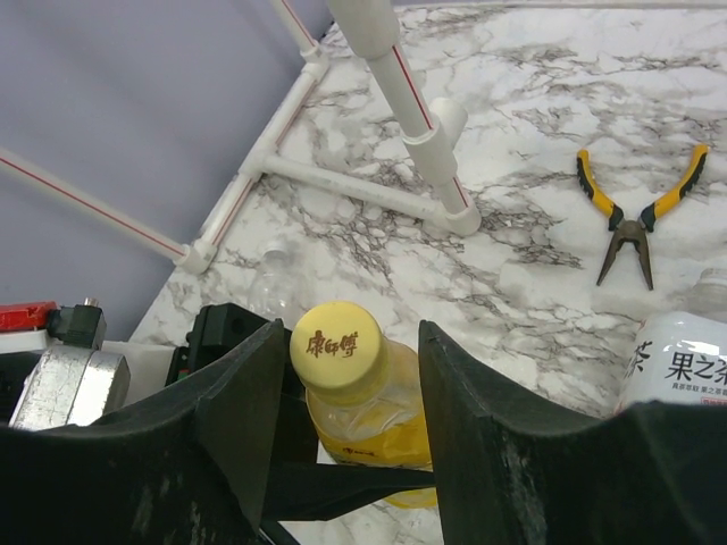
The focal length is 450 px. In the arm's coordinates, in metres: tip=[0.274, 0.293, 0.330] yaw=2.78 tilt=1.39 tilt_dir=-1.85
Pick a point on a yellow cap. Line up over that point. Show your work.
Yellow cap: at (339, 357)
Spot straight below the gripper: (349, 334)
Gap right in the picture ≈ 0.002 m
Gap up in the picture ≈ -0.011 m
Picture right, in the arm's axes = (cos(yaw), sin(yaw)) = (cos(2.78), sin(2.78)) = (-0.935, 0.354)
Picture up, in the arm's axes = (-sin(yaw), cos(yaw)) = (-0.354, -0.935)
Move = gap right * picture right + gap up * picture up = 0.002 * (-0.935, 0.354) + (-0.011) * (-0.354, -0.935) = (0.002, 0.011) m
Goal = tip + move = (0.274, 0.293) + (0.002, 0.011) = (0.276, 0.304) m
Distance to move = sqrt(0.002^2 + 0.011^2) = 0.011 m
Lined up before the move (within 0.02 m)? 0.011 < 0.02, so yes
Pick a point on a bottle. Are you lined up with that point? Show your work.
Bottle: at (359, 375)
Spot straight below the gripper: (349, 334)
Gap right in the picture ≈ 0.008 m
Gap up in the picture ≈ -0.017 m
Picture right, in the arm's axes = (cos(yaw), sin(yaw)) = (cos(2.78), sin(2.78)) = (-0.935, 0.354)
Picture up, in the arm's axes = (-sin(yaw), cos(yaw)) = (-0.354, -0.935)
Move = gap right * picture right + gap up * picture up = 0.008 * (-0.935, 0.354) + (-0.017) * (-0.354, -0.935) = (-0.001, 0.019) m
Goal = tip + move = (0.274, 0.293) + (-0.001, 0.019) = (0.273, 0.312) m
Distance to move = sqrt((-0.001)^2 + 0.019^2) = 0.019 m
Lined up (within 0.02 m)? 0.019 < 0.02, so yes
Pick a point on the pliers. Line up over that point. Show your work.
Pliers: at (627, 229)
Spot straight below the gripper: (349, 334)
Gap right in the picture ≈ 0.136 m
Gap up in the picture ≈ 0.180 m
Picture right, in the arm's axes = (cos(yaw), sin(yaw)) = (cos(2.78), sin(2.78)) = (-0.935, 0.354)
Picture up, in the arm's axes = (-sin(yaw), cos(yaw)) = (-0.354, -0.935)
Move = gap right * picture right + gap up * picture up = 0.136 * (-0.935, 0.354) + 0.180 * (-0.354, -0.935) = (-0.191, -0.120) m
Goal = tip + move = (0.274, 0.293) + (-0.191, -0.120) = (0.083, 0.173) m
Distance to move = sqrt((-0.191)^2 + (-0.120)^2) = 0.226 m
Lined up before the move (within 0.02 m)? 0.226 >= 0.02, so no
